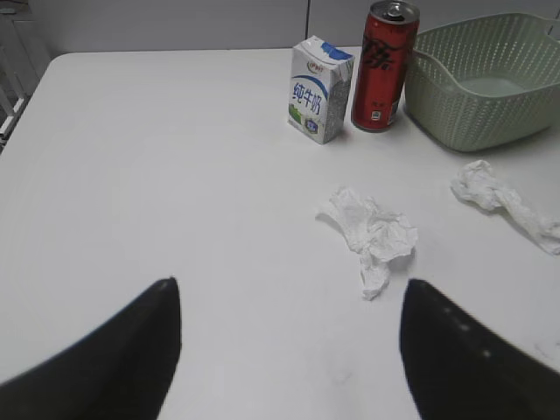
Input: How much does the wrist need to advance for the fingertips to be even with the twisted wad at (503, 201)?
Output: 0.321 m along the approach axis.
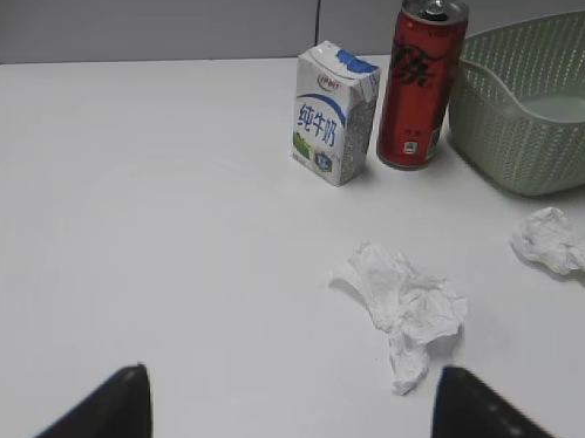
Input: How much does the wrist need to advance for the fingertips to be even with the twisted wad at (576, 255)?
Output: 0.325 m along the approach axis.
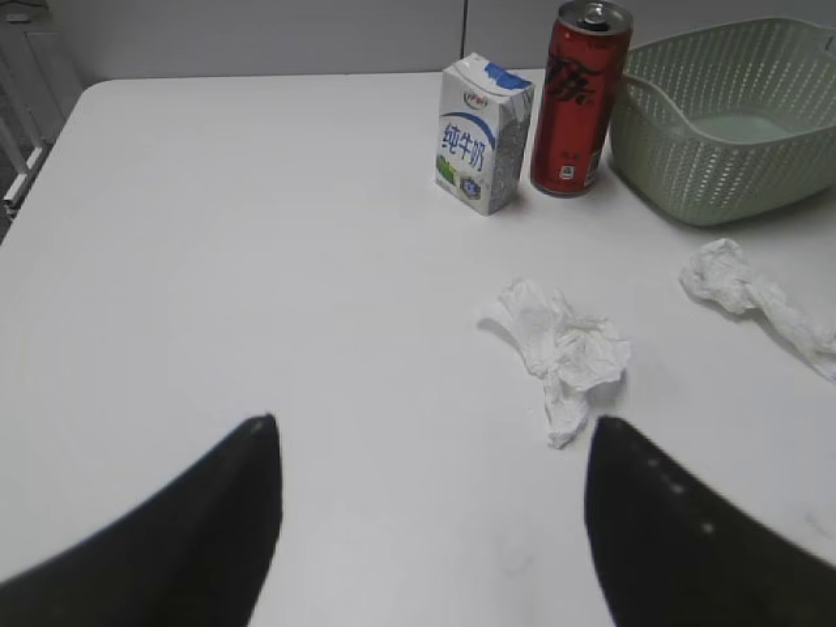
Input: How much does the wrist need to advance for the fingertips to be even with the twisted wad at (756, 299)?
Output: 0.321 m along the approach axis.
